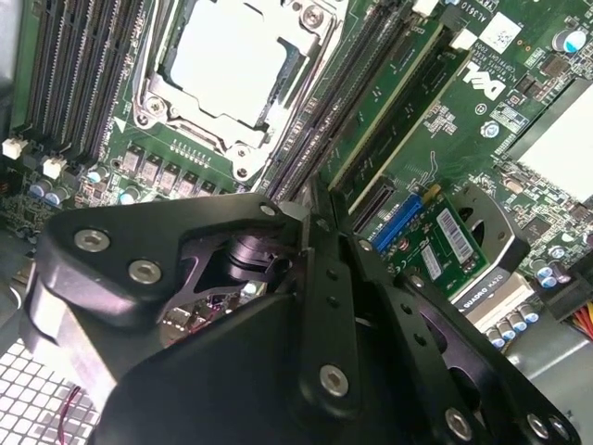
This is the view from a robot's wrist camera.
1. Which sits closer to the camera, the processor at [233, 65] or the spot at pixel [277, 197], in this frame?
The processor at [233, 65] is in front.
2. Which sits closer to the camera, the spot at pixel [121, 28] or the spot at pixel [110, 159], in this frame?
The spot at pixel [121, 28] is in front.
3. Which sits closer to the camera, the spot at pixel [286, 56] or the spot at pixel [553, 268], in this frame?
The spot at pixel [286, 56] is in front.
